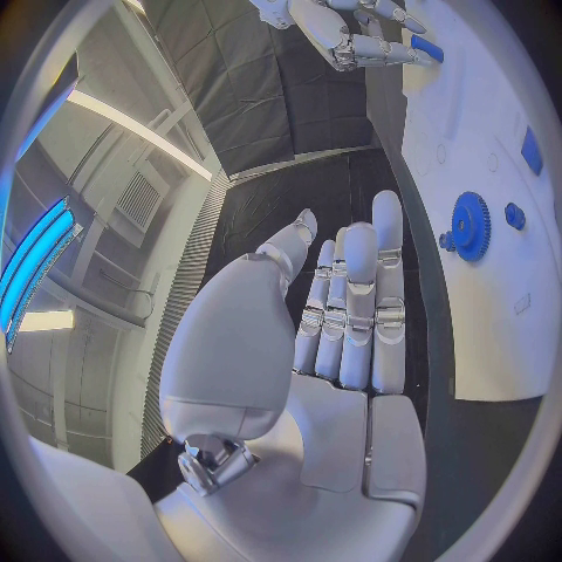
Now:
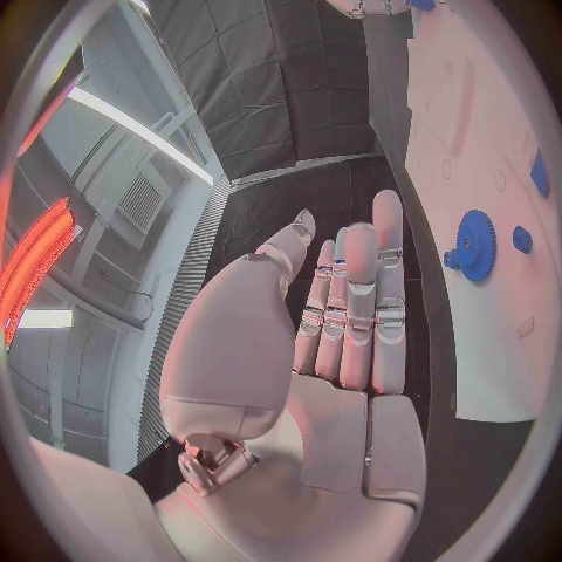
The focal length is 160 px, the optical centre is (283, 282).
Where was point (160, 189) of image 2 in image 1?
[158, 186]
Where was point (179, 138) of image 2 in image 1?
[176, 135]
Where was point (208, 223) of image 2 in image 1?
[207, 218]
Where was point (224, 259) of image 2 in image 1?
[223, 254]
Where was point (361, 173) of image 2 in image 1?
[359, 166]
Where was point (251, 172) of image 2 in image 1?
[249, 167]
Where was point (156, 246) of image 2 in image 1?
[155, 243]
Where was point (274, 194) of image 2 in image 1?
[273, 188]
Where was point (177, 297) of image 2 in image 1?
[177, 294]
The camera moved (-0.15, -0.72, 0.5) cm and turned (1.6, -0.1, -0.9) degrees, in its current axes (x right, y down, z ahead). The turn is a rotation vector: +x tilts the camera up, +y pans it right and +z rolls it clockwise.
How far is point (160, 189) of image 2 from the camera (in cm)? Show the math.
Same point in image 1: (158, 186)
Lens distortion: too large to triangulate
Depth by eye ~ 171.9 cm
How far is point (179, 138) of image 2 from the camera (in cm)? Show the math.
Same point in image 1: (176, 135)
Lens distortion: too large to triangulate
Depth by eye ~ 182.9 cm
